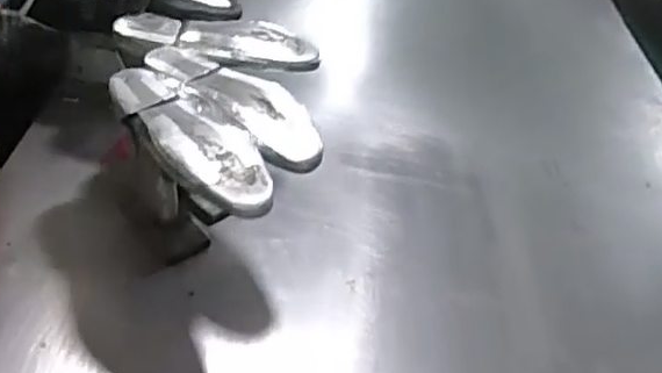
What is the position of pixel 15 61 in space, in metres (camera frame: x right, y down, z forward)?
(-0.482, -0.192, 1.078)

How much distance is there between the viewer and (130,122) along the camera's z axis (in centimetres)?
80.4

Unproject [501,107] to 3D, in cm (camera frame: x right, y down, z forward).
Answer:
(35.8, -17.4, 170.6)

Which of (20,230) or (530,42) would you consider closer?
(20,230)

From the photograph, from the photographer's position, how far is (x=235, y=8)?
102.6 centimetres

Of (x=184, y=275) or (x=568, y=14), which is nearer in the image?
(x=184, y=275)

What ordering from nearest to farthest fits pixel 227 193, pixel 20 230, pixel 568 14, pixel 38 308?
pixel 227 193 → pixel 38 308 → pixel 20 230 → pixel 568 14

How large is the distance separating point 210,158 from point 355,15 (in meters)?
0.914

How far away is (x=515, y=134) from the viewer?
1.712 m

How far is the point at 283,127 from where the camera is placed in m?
0.810

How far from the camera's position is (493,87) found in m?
1.699

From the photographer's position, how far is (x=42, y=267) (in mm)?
851

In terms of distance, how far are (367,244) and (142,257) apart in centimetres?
28.7

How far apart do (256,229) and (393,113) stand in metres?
0.373

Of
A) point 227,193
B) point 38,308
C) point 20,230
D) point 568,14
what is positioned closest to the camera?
point 227,193

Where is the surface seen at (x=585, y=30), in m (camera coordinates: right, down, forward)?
(0.547, -0.345, 1.754)

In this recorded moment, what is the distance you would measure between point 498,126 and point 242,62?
89.9cm

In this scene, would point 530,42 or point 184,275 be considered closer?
point 184,275

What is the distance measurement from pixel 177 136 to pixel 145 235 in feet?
0.605

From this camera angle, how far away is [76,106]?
1.124 metres

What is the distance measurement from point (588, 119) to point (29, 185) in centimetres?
119.8

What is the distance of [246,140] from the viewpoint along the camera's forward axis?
2.604 ft

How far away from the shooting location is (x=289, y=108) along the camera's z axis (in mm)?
827
